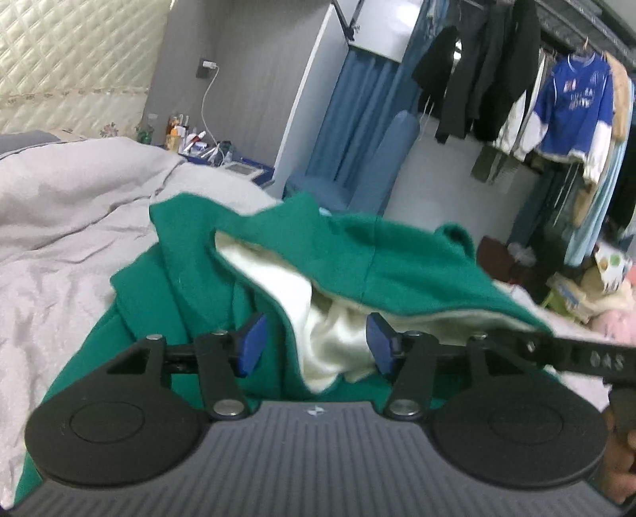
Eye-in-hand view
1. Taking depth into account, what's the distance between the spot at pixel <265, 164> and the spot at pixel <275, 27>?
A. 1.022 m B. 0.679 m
B
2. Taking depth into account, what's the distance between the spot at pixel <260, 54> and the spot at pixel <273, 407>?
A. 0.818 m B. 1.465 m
B
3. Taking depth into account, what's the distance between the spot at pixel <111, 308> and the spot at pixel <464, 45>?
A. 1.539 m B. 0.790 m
A
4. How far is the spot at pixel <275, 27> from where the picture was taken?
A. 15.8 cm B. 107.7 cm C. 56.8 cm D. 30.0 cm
B
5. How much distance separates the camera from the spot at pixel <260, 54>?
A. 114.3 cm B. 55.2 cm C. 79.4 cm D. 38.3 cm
A
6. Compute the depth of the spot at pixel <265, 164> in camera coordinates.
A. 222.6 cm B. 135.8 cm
B
